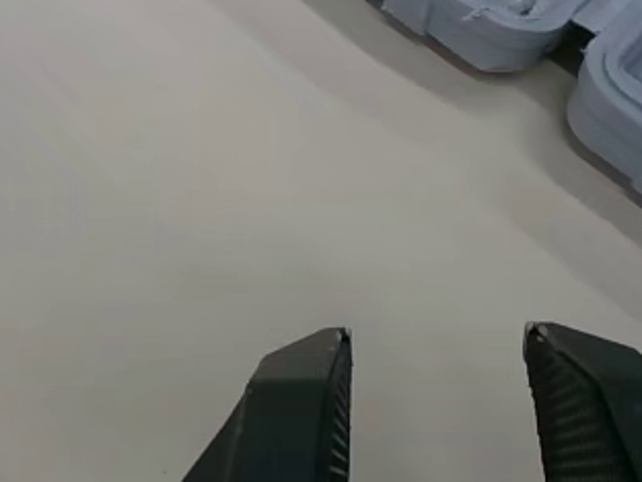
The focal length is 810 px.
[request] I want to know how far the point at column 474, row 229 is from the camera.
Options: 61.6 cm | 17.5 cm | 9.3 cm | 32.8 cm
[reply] 17.5 cm
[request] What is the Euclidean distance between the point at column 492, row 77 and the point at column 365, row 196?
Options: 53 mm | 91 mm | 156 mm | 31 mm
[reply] 53 mm
